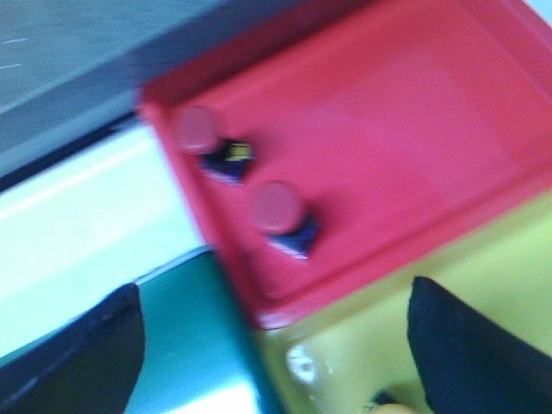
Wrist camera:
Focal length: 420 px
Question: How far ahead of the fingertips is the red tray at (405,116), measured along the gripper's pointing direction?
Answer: 271 mm

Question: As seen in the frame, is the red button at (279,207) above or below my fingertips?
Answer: above

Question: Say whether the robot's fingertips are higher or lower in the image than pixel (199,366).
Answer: higher

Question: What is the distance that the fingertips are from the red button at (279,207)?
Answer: 162 mm

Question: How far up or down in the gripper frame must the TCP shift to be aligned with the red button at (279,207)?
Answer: down 33 mm

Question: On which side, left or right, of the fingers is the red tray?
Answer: right

